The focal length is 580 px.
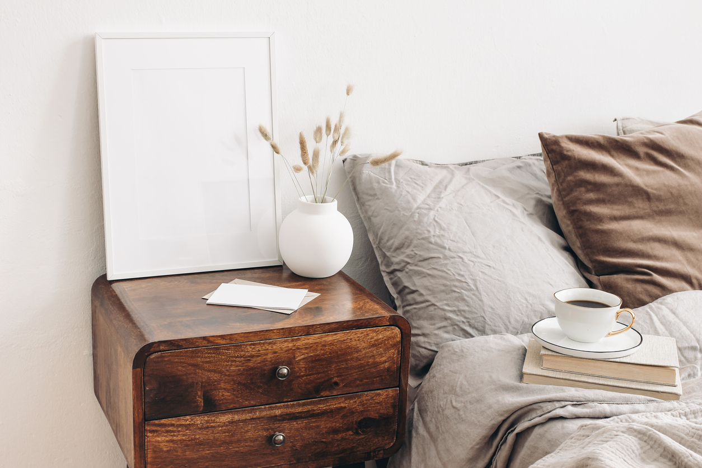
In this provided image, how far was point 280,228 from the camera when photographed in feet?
4.00

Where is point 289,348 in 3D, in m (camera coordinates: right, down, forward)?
(-0.10, 0.19, 0.95)

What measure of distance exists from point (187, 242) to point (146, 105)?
0.29 m

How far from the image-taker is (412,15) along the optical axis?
1.36m

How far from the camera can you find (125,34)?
1114mm

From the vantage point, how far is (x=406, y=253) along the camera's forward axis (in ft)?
4.03

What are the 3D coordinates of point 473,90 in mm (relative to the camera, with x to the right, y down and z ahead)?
(308, -362, 1460)

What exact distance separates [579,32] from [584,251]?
63 cm

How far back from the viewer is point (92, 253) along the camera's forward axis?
120cm

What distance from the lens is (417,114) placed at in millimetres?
1418

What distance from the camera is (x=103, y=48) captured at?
1.11 metres

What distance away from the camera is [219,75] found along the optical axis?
1196 millimetres

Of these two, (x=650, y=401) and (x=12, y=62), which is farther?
(x=12, y=62)

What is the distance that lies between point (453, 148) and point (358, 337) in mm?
669

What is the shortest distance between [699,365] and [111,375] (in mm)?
1042

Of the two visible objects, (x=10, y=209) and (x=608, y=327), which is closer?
(x=608, y=327)

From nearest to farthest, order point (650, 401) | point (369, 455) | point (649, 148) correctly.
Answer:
point (650, 401) → point (369, 455) → point (649, 148)

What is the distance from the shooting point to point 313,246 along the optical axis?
3.79 feet

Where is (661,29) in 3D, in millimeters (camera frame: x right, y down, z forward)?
(881, -578, 1643)

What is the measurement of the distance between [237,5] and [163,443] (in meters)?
0.86

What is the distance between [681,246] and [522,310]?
450 mm

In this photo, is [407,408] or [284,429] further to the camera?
[407,408]

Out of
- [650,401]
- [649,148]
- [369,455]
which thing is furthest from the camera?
[649,148]
